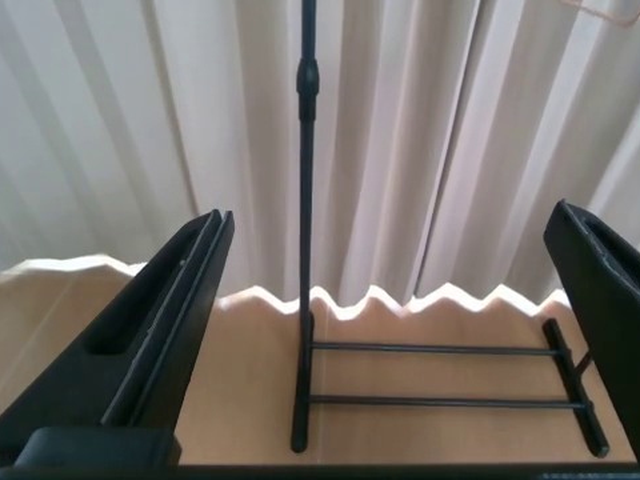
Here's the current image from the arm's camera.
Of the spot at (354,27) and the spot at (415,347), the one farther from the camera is the spot at (415,347).
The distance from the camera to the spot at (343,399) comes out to 44 inches.
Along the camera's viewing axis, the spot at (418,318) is 53 inches out.
